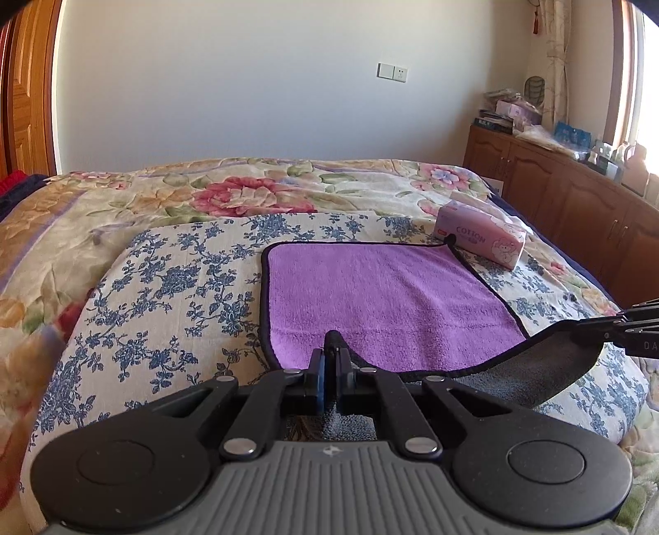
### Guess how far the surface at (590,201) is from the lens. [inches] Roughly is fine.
37

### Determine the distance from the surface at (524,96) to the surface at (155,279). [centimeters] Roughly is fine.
233

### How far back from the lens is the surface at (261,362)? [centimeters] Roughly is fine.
24

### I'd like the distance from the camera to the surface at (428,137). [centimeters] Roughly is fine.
164

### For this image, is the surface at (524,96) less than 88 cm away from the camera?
no

